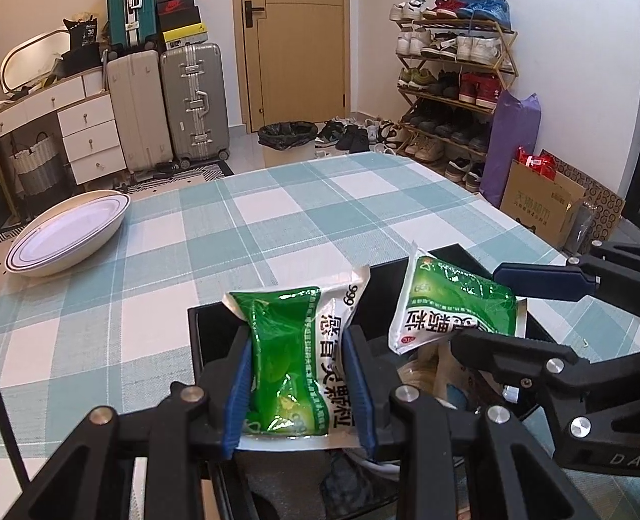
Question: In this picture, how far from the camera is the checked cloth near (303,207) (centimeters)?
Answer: 38.9

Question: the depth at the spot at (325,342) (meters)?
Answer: 0.121

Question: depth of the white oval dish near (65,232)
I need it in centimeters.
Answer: 32.4

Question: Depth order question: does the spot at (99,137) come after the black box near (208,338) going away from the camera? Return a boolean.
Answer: True

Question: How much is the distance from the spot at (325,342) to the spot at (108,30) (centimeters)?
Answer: 199.3

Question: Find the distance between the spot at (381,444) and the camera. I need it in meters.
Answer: 0.068

